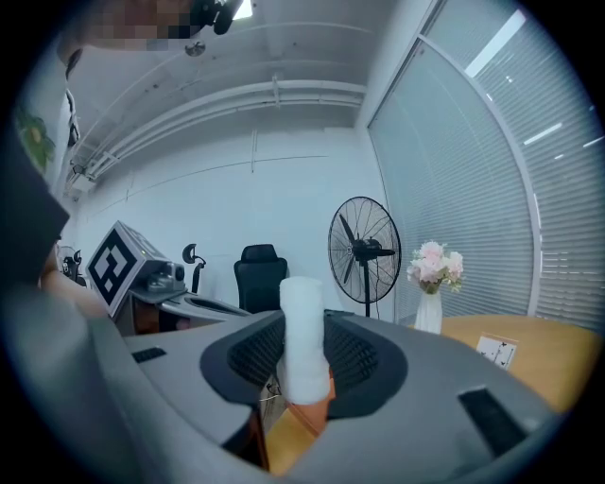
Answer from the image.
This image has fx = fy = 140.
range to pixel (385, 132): 42.5 in
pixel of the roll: (304, 332)
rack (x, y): not in frame
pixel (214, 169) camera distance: 59.9 in
